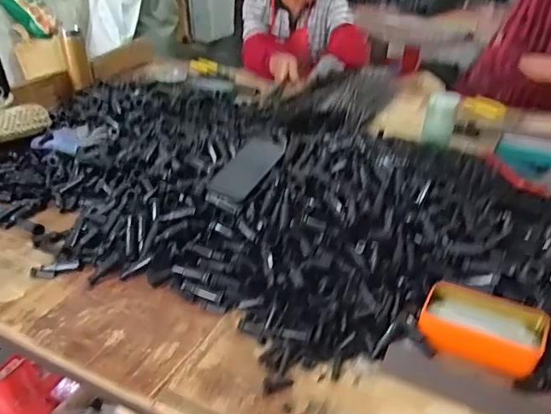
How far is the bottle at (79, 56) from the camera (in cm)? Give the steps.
Opposite edges: (68, 29), (83, 89)
Actual size ≈ 17.4 cm
Apparent size = √((83 − 68)² + (89 − 29)²) = 62 px
Focal length ≈ 470 px
Depth = focal length × actual size / apparent size = 470 × 17.4 / 62 = 131.9 cm
